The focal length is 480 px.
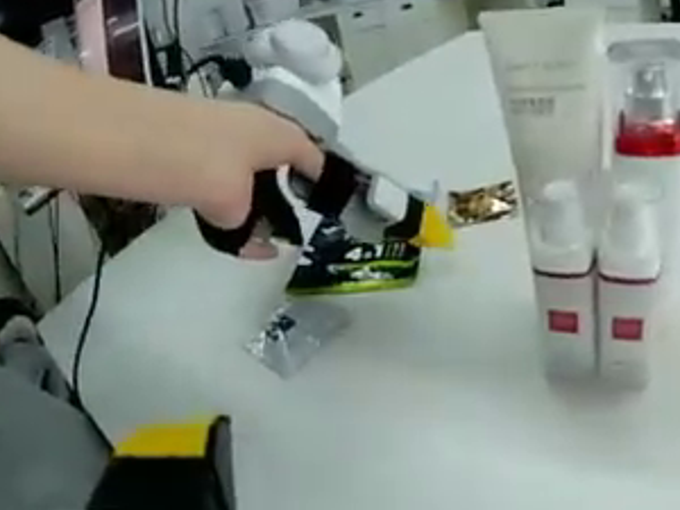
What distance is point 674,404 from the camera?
19.0 cm

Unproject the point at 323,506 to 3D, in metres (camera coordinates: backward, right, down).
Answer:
(-0.227, -0.017, 0.131)

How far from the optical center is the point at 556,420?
21.6cm

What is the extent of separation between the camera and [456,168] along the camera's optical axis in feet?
1.57

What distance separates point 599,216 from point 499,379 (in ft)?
0.39

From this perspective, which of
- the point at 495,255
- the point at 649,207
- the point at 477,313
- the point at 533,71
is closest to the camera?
the point at 649,207

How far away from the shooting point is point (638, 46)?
0.17 meters

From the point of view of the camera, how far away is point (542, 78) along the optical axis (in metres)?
0.19

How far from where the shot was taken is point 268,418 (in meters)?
0.29

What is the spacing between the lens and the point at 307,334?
1.130 feet

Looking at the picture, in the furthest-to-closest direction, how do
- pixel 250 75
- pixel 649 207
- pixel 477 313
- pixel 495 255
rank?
1. pixel 495 255
2. pixel 477 313
3. pixel 250 75
4. pixel 649 207

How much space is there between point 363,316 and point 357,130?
1.314 ft

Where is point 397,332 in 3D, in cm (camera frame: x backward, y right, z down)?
(-31.4, 3.7, 5.1)

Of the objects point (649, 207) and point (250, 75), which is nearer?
point (649, 207)

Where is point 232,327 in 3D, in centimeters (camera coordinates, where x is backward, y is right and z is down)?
(-38.2, -9.0, 5.9)

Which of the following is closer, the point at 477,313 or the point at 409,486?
the point at 409,486

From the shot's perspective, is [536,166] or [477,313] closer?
[536,166]

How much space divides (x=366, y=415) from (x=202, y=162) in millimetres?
164

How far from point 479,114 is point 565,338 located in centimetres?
45.2

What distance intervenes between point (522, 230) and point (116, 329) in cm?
39.4

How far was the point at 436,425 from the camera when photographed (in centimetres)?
24.4

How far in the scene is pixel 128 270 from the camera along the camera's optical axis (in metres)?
0.54

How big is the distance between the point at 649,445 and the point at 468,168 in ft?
1.13
